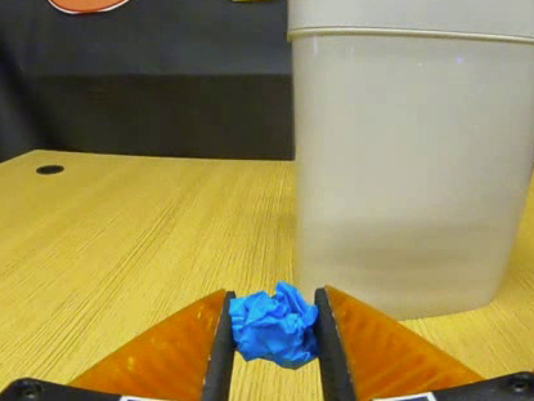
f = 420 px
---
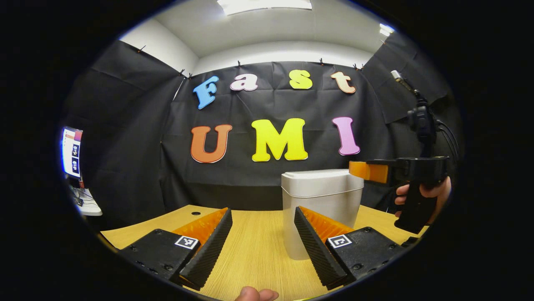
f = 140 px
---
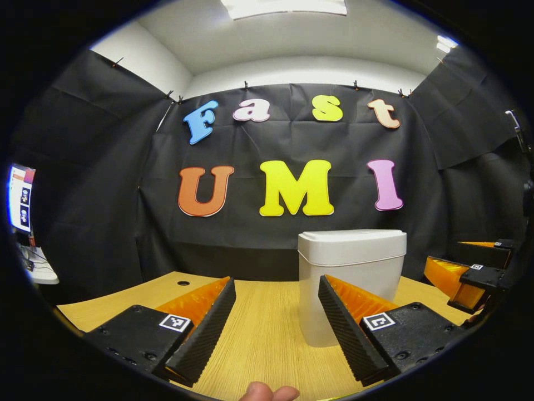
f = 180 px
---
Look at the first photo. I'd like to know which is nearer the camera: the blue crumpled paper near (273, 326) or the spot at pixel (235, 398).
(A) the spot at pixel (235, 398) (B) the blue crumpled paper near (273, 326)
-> (B) the blue crumpled paper near (273, 326)
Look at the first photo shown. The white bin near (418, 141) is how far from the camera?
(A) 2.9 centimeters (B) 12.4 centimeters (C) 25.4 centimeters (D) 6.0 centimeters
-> (C) 25.4 centimeters
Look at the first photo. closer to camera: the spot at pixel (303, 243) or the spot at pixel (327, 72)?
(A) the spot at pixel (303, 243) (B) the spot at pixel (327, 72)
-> (B) the spot at pixel (327, 72)
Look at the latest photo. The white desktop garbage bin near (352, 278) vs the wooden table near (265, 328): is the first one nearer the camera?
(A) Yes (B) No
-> (A) Yes
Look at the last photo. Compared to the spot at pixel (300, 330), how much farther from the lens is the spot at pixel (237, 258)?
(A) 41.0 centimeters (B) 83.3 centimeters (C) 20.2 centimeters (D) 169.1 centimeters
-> (A) 41.0 centimeters
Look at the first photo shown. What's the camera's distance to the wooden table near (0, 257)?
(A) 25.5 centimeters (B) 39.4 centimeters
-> (B) 39.4 centimeters
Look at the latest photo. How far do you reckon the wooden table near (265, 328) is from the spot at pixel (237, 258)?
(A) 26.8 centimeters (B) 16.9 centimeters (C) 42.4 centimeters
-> (C) 42.4 centimeters
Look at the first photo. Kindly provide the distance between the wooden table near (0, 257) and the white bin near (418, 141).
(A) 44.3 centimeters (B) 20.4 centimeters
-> (A) 44.3 centimeters
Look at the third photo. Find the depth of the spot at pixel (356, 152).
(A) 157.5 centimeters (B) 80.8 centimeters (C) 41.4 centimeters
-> (B) 80.8 centimeters
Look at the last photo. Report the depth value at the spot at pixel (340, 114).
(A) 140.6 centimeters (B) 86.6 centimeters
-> (B) 86.6 centimeters
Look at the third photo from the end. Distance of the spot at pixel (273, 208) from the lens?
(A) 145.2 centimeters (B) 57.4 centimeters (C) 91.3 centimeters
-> (B) 57.4 centimeters
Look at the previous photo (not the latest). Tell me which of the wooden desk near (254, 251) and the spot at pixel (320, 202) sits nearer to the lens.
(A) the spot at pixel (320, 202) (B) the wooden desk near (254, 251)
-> (A) the spot at pixel (320, 202)
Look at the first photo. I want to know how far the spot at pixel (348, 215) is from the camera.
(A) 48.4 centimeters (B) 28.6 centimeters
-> (B) 28.6 centimeters
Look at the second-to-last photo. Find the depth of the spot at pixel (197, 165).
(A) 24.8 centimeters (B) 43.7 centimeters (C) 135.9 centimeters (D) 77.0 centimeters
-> (D) 77.0 centimeters
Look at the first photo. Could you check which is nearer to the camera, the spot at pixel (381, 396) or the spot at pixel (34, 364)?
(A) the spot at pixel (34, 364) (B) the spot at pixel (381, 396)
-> (B) the spot at pixel (381, 396)
